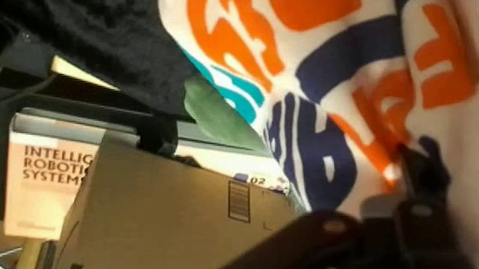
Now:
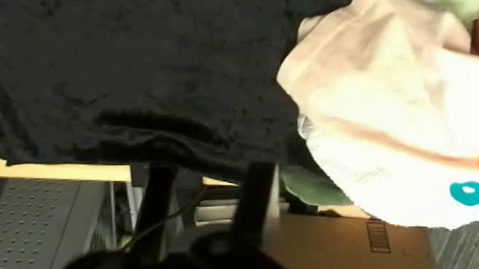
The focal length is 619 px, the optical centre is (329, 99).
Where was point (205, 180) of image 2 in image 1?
[56, 64]
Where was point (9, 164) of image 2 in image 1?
out of view
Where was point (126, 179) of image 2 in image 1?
out of view
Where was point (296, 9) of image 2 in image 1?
out of view
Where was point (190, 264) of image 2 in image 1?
on the gripper
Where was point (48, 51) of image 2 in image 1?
out of view
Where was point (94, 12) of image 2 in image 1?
out of view
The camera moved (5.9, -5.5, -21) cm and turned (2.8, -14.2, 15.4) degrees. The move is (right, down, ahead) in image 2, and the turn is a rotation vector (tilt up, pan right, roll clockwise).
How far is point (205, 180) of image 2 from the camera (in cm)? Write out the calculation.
Same point in image 1: (56, 64)
Lens distortion: small
Corrected for the turn = (56, 64) rotated by (-2.8, 14.2, -15.4) degrees = (227, 144)
Shift in y = 144 - 180 = -36 px
Pixels from centre = 144 - 99 = 45 px
Depth = (focal length × move down - pixels from centre × move ahead) / shift = (619 × (-5.5) - 45 × (-21)) / (-36) = (-3404.5 - (-945)) / (-36) = -2459.5 / (-36) = 68.3 cm
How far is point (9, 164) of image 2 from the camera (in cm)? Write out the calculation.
Same point in image 1: out of view, so can't triangulate
Depth by eye ≈ 64.5 cm
